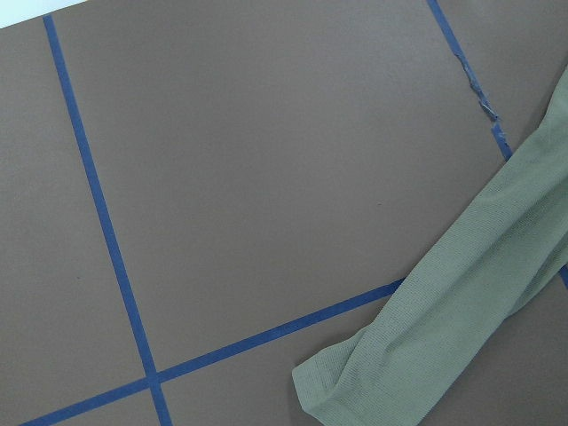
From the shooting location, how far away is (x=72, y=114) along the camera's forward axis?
41.9 cm

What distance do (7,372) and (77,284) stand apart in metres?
0.097

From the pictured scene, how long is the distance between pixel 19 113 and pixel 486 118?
1.564 feet

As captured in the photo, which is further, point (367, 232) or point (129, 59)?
point (129, 59)

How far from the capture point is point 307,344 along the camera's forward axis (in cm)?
38.2

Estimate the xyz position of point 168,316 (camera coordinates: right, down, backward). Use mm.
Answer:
(-108, 94, -383)

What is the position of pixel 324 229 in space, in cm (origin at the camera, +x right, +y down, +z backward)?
(3.9, 1.4, -40.0)

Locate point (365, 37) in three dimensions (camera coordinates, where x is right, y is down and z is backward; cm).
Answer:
(8.6, -18.9, -43.9)

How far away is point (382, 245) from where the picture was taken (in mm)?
398

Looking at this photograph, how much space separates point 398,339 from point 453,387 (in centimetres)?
6.8

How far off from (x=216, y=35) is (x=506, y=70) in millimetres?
308

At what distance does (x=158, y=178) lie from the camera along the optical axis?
0.408m

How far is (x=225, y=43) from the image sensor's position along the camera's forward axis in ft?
1.429

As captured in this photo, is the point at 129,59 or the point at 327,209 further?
the point at 129,59

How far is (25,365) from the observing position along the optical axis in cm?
37.2

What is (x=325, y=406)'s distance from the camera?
35.9cm

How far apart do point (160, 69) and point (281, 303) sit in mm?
270

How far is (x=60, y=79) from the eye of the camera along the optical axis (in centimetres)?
42.6

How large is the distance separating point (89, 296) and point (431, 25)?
1.459ft

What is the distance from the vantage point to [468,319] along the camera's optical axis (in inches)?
14.91
